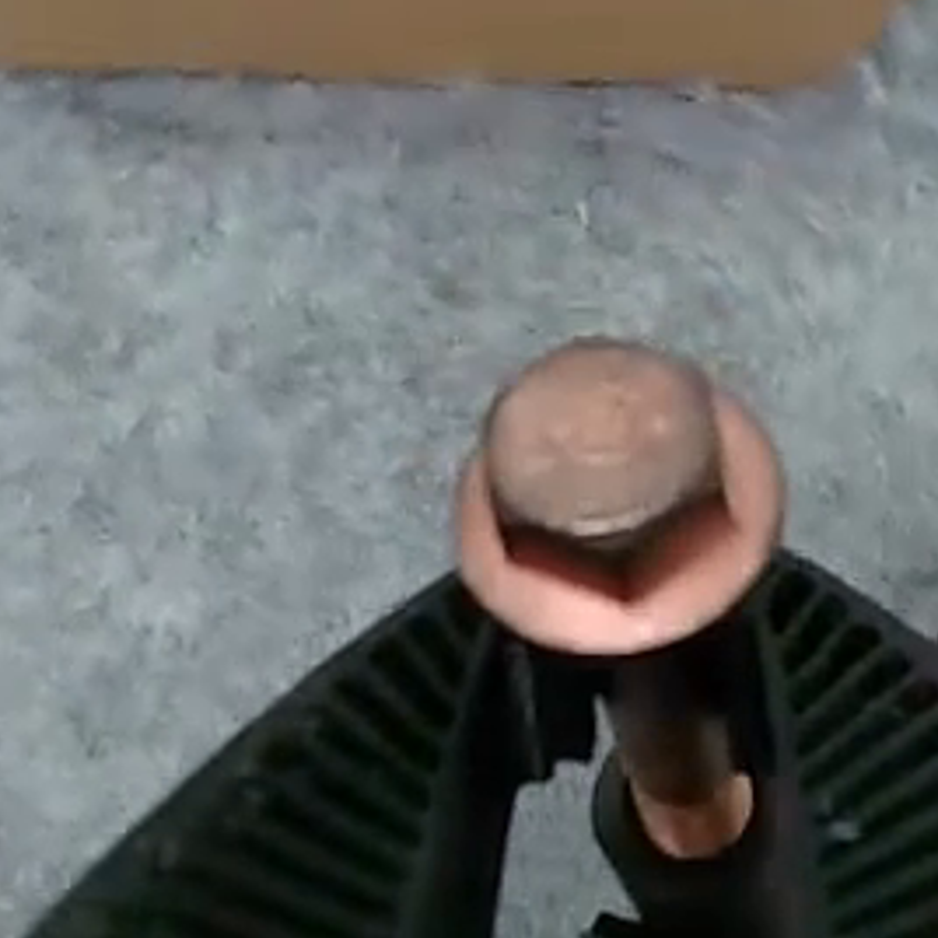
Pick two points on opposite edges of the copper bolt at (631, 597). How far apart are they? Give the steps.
Physical size ≈ 1.9 cm
Edges: (462, 580), (733, 608)
Size in pixels = √((733 - 462)² + (608 - 580)²) = 272 px
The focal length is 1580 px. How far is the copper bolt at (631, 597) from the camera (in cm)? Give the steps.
Depth = focal length · physical size / size in pixels = 1580 · 1.9 / 272 = 11.0 cm
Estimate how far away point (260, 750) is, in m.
0.101
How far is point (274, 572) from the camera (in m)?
0.260
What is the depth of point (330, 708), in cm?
10.6
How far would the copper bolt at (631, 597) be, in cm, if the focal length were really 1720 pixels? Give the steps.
Depth = focal length · physical size / size in pixels = 1720 · 1.9 / 272 = 12.0 cm
